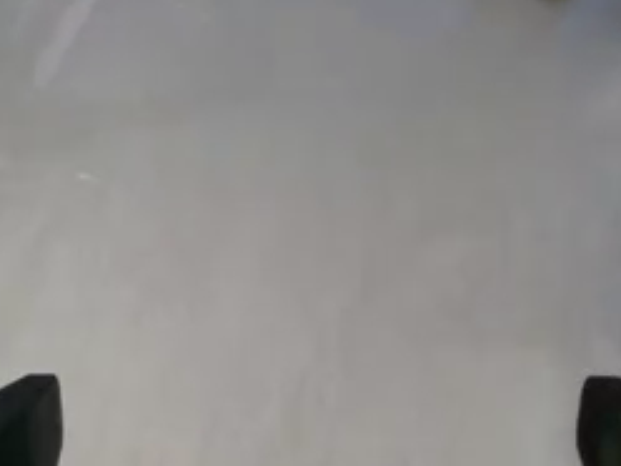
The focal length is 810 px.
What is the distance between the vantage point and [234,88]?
19.23 inches

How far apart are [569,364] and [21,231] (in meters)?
0.309

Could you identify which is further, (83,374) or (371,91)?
(371,91)

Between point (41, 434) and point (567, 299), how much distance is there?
0.437 metres

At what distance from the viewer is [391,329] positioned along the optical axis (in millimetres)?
440

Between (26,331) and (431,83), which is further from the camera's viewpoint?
(431,83)

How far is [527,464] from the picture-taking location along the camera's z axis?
0.426 metres

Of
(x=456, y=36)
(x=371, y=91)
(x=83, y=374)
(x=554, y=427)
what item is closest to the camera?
(x=83, y=374)

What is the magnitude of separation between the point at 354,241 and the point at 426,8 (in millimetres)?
211

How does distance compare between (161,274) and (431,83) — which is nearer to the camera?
(161,274)

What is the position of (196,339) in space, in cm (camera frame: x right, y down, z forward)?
(-5.7, 5.3, 39.9)

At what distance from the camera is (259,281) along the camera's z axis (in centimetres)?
42.7

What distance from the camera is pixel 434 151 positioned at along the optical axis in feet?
1.694

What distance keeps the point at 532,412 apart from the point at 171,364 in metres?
0.197

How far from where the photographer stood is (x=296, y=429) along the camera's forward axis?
15.48 inches

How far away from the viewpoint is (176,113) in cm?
46.5

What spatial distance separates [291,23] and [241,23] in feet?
0.114

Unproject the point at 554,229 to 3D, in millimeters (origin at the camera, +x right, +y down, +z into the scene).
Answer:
(150, -2, 516)

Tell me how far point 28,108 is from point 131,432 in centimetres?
18.8

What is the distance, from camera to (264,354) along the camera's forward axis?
407mm

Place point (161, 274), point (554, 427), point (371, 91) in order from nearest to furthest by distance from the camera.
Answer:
point (161, 274) < point (554, 427) < point (371, 91)

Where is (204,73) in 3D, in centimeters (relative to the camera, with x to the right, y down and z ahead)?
(-6.5, -9.5, 48.7)

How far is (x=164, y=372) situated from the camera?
385 millimetres
